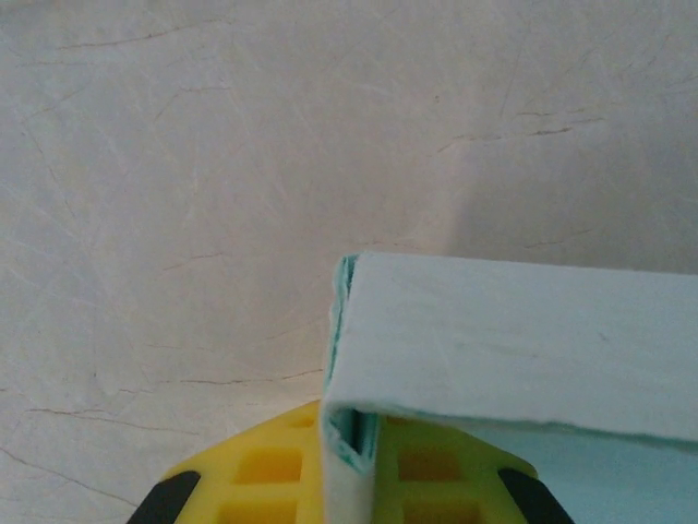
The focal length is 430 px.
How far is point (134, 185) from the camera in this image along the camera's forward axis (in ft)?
0.361

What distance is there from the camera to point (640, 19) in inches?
3.90

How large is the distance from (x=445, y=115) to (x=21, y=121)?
0.108 m

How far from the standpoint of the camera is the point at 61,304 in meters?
0.115

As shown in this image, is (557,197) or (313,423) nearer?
(313,423)

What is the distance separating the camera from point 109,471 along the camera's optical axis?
4.76 inches

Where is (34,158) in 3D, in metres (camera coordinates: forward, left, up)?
(0.111, 0.081, 0.027)

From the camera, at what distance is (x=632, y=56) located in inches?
3.94

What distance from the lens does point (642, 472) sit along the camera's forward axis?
0.372 ft

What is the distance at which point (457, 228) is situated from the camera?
107mm

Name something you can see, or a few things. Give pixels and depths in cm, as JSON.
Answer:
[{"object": "pale blue paper box", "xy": [513, 337], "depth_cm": 7.3}]

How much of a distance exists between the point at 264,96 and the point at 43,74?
5.7cm

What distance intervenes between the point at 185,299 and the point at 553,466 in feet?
0.353

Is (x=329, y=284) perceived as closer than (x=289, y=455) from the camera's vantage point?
No

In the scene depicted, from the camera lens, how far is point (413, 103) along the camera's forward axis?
10.4 centimetres

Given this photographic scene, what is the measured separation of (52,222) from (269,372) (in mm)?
70

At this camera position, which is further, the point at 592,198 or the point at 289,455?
the point at 592,198

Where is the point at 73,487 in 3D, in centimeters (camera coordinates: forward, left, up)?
(12.2, 7.8, -6.5)
